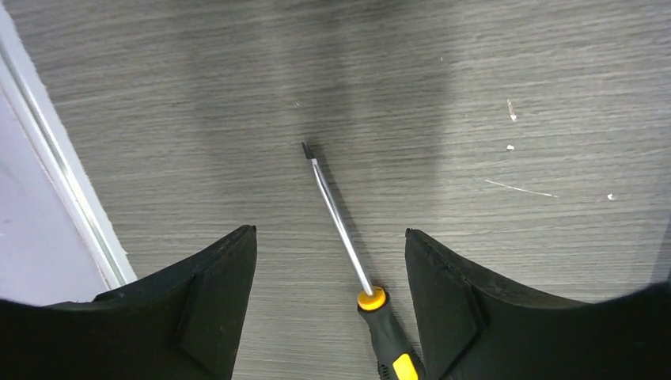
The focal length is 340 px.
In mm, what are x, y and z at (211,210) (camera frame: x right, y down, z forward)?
(-75, 11, 207)

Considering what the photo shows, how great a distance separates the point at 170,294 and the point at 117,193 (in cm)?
17.3

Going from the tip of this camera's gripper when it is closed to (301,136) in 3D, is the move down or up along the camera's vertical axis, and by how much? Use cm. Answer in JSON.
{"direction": "up", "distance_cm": 4.7}

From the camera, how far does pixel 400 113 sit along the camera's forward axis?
0.16 meters

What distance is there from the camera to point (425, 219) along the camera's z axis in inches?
7.36

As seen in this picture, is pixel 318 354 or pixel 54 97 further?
pixel 318 354

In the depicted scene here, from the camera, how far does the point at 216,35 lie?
16.1cm

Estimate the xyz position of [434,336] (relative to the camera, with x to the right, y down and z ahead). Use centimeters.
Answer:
(3.0, 4.4, 10.4)

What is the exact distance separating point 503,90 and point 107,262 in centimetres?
28.5

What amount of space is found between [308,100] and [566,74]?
11.5cm

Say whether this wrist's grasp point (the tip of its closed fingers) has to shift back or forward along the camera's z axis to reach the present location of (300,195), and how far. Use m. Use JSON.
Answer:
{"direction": "forward", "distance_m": 0.044}

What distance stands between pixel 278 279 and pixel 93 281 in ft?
0.59

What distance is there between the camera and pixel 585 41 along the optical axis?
13.9 centimetres

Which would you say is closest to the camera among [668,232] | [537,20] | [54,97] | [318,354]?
[537,20]

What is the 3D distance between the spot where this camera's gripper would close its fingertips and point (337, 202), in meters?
0.04

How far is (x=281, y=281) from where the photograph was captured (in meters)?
0.22

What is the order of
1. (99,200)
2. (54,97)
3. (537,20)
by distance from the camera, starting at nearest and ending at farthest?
(537,20)
(54,97)
(99,200)

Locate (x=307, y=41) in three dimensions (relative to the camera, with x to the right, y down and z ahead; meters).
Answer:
(-0.013, -0.069, 0.156)

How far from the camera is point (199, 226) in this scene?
8.46 inches

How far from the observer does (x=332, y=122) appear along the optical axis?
0.17m

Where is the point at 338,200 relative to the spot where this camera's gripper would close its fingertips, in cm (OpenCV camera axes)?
(0.4, -1.3, 4.1)

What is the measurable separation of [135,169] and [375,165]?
0.467 feet

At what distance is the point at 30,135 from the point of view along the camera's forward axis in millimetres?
214

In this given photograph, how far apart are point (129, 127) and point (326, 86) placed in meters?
0.12

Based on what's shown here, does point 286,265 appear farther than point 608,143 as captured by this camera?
Yes

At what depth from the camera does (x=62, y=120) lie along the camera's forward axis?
0.643 feet

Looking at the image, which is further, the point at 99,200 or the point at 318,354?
the point at 318,354
